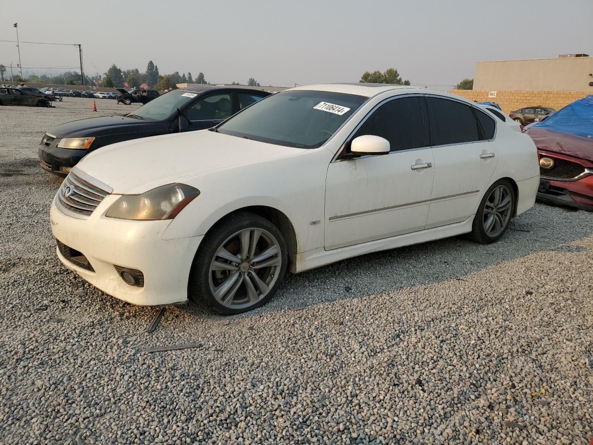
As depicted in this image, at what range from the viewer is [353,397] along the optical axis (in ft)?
8.34

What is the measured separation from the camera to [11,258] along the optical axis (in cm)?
406

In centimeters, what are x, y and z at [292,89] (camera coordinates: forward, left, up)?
(477, 4, 132)

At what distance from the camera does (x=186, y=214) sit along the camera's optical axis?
118 inches

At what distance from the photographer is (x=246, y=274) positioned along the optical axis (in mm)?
3369

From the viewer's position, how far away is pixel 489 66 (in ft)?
175

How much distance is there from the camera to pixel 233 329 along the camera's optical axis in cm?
317

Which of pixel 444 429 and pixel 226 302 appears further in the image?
pixel 226 302

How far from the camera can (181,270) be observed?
305 cm

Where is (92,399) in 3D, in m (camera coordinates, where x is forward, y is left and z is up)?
(2.42, 1.03, -0.89)

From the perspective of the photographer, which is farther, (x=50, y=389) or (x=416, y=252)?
(x=416, y=252)

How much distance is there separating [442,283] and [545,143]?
14.6 ft

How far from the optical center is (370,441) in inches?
88.7

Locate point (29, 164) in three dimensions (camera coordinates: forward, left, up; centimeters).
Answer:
(847, 472, 102)

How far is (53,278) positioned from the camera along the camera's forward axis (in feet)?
12.2

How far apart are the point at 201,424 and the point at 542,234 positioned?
15.9 feet

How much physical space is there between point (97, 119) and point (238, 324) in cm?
523

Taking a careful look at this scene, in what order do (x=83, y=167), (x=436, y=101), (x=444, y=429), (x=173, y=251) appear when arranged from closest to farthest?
(x=444, y=429), (x=173, y=251), (x=83, y=167), (x=436, y=101)

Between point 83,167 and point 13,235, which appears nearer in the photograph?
point 83,167

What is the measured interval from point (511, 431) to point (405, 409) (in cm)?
51

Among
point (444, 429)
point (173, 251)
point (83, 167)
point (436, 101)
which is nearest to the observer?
point (444, 429)

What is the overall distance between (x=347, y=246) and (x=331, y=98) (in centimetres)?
134

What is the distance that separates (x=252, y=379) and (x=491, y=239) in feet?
11.5
